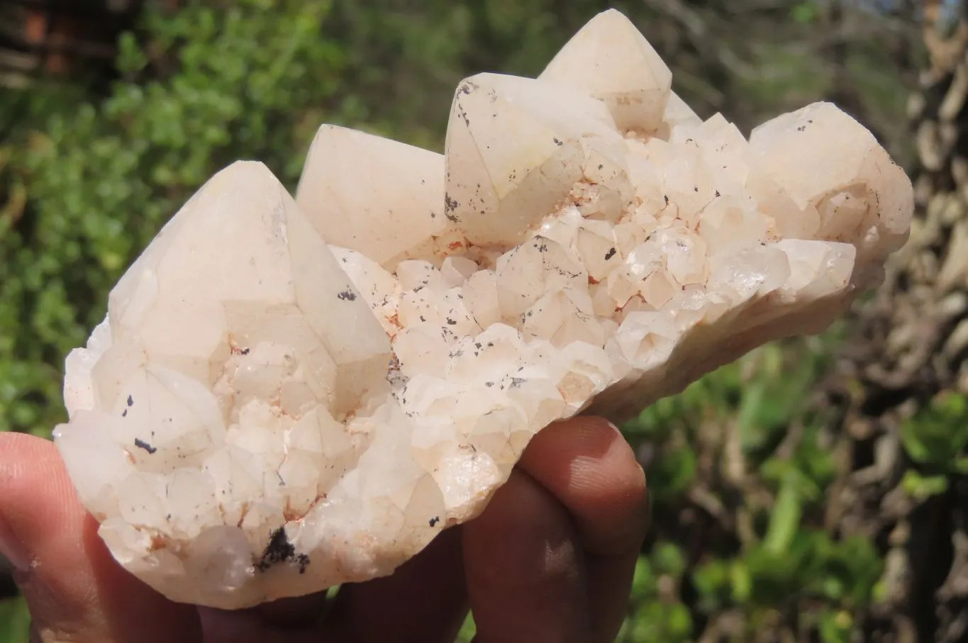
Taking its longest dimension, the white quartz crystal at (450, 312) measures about 124 mm.
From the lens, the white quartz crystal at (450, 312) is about 189 mm away.
